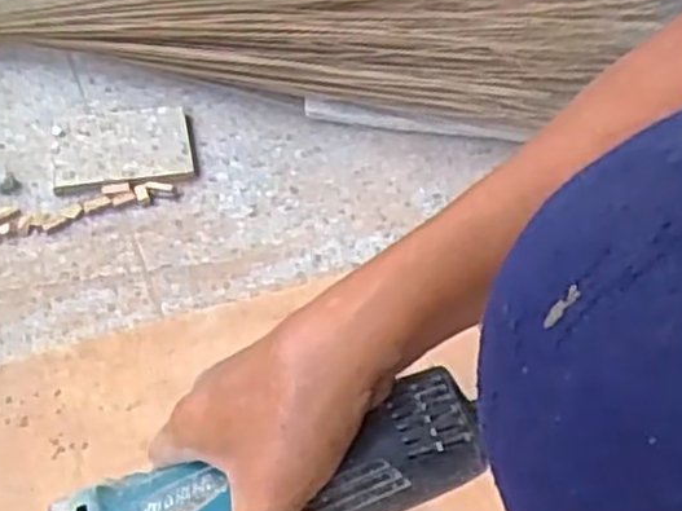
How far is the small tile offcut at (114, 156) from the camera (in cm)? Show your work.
Opposite edges: (50, 156), (193, 140)
Physical size ≈ 11.5 cm
Size in pixels = √((193 - 50)² + (156 - 140)²) = 144 px
Focal length ≈ 880 px
Distance = focal length × physical size / size in pixels = 880 × 11.5 / 144 = 70.3 cm
